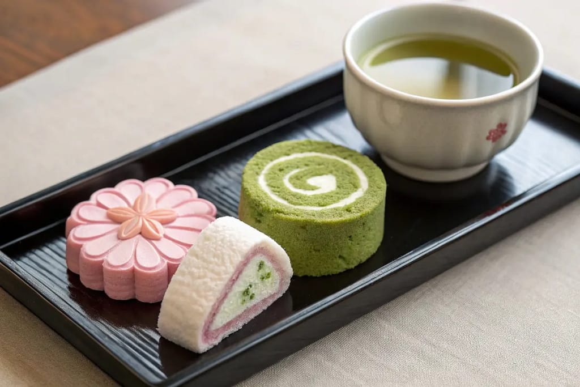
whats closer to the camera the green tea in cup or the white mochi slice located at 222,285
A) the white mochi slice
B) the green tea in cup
A
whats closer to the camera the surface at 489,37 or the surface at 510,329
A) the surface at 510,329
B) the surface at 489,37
A
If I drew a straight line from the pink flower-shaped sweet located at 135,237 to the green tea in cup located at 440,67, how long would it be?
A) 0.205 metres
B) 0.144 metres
B
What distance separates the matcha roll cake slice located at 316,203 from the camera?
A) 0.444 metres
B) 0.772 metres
A
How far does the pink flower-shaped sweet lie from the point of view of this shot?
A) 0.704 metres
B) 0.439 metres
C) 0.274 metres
B
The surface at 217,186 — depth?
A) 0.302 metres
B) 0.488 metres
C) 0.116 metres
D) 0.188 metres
B
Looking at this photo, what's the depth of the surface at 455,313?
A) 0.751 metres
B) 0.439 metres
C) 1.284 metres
B
